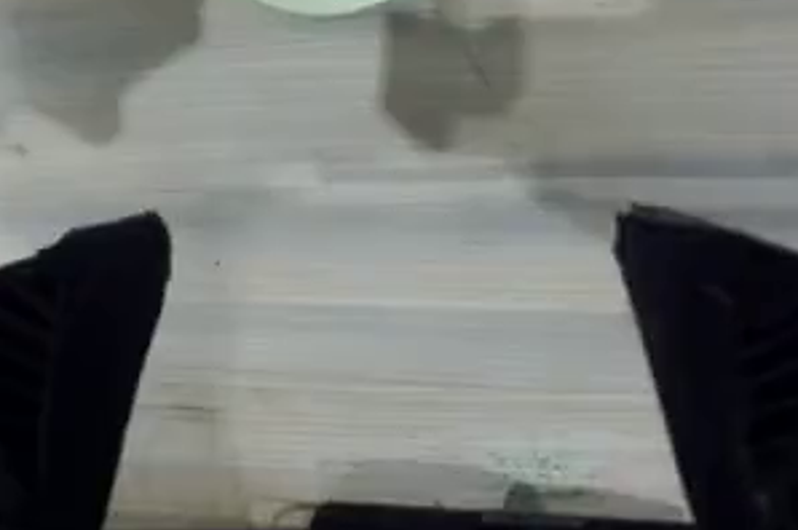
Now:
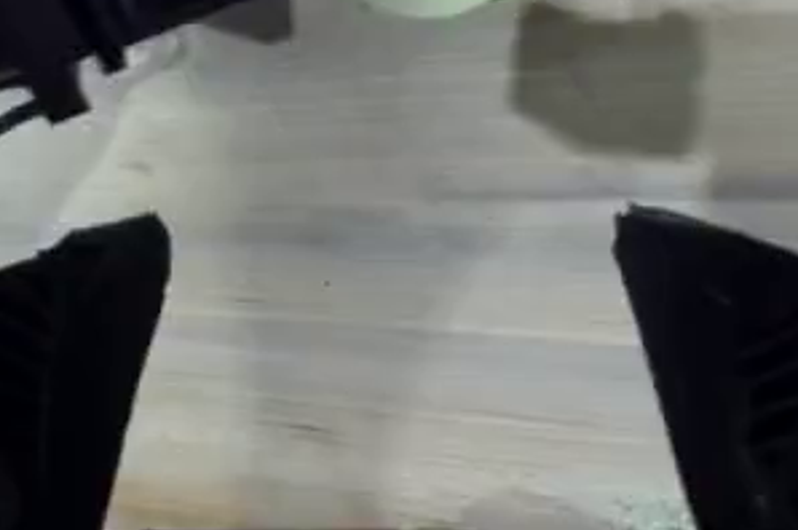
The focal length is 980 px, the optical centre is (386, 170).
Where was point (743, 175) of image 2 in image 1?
[612, 155]
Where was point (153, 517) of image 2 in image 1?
hidden
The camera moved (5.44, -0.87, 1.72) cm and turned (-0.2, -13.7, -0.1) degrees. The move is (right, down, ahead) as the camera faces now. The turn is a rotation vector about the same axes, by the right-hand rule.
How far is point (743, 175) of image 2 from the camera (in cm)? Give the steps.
Match in image 1: (612, 155)
Lens distortion: small
With the camera's turn undone = (612, 155) rotated by (0.2, 13.7, 0.1) degrees = (879, 151)
Shift in x = 879 - 743 = 136 px
Pixels from centre = 879 - 386 = 493 px
Depth = (focal length * move right - pixels from centre * move ahead) / shift = (980 * 5.44 - 493 * 1.72) / 136 = (5331.2 - 847.96) / 136 = 4483.24 / 136 = 33.0 cm
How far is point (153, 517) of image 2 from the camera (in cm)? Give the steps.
Match in image 1: hidden, so can't triangulate
Estimated depth: about 50.1 cm
